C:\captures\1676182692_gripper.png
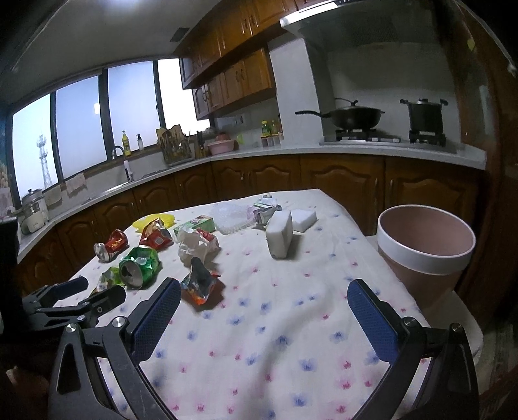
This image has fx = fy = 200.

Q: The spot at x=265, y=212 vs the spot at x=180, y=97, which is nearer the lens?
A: spot at x=265, y=212
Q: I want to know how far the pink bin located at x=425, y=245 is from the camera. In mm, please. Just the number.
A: 337
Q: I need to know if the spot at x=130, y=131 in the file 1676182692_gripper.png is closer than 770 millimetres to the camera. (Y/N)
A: N.
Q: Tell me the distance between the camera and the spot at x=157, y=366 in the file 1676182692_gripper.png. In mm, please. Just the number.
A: 148
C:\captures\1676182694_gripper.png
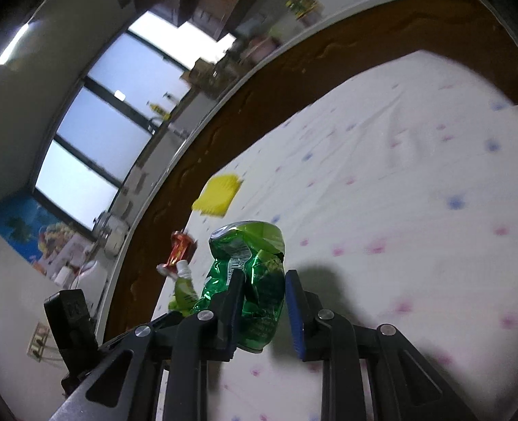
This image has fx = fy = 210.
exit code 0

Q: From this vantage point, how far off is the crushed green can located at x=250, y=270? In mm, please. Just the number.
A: 113
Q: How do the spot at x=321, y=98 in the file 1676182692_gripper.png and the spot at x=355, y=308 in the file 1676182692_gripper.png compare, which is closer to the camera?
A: spot at x=355, y=308 in the file 1676182692_gripper.png
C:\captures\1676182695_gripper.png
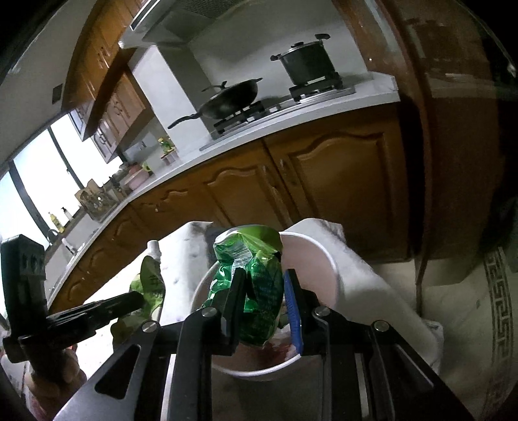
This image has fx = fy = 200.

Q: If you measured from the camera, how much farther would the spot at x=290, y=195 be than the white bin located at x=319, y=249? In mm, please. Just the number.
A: 533
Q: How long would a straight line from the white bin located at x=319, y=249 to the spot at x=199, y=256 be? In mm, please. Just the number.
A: 274
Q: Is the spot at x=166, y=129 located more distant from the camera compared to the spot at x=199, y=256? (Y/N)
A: Y.
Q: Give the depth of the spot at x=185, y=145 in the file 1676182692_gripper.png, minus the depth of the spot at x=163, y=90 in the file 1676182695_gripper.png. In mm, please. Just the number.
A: 866
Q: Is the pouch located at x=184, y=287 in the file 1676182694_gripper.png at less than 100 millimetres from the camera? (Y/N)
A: N.
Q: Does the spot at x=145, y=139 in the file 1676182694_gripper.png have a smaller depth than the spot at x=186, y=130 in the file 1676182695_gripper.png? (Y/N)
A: N.
